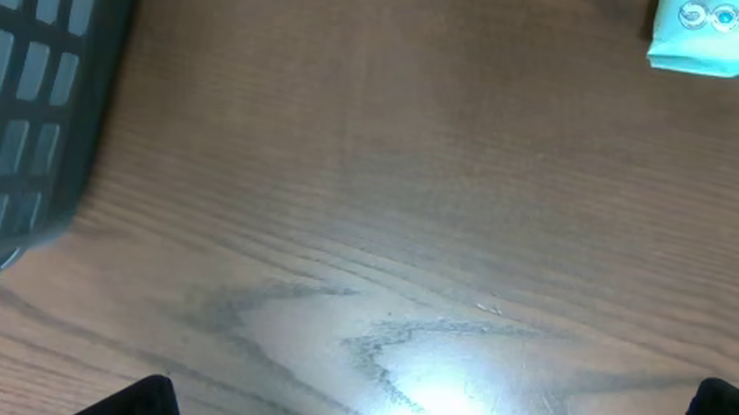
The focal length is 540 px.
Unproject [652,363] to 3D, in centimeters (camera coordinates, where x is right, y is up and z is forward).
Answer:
(16.2, -8.9, 28.8)

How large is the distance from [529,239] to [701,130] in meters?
0.114

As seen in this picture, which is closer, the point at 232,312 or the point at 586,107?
the point at 586,107

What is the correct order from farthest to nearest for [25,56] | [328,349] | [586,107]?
1. [328,349]
2. [586,107]
3. [25,56]

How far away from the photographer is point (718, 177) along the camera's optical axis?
280 mm

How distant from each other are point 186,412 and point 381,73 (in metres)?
0.232

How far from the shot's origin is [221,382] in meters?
0.326

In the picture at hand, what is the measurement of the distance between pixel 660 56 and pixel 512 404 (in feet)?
0.686

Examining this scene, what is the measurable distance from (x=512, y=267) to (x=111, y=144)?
0.245m

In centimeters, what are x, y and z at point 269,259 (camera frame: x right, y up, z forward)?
(-5.7, -3.0, 32.0)

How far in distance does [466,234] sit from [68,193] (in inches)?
8.89

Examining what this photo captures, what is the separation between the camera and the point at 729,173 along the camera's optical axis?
28.0cm

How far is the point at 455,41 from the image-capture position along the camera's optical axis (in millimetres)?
300

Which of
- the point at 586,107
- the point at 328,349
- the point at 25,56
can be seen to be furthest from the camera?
the point at 328,349

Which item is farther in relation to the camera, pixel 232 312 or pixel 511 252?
pixel 232 312

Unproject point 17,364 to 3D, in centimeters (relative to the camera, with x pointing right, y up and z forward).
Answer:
(-21.2, -9.6, 34.4)

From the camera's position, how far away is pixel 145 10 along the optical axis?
1.066 ft

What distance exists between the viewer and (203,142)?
323 millimetres

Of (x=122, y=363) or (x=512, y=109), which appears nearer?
(x=512, y=109)

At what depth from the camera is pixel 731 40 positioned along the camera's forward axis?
0.806 ft

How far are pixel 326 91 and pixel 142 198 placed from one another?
0.126 m

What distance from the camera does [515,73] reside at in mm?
296

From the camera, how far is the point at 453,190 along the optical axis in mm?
303
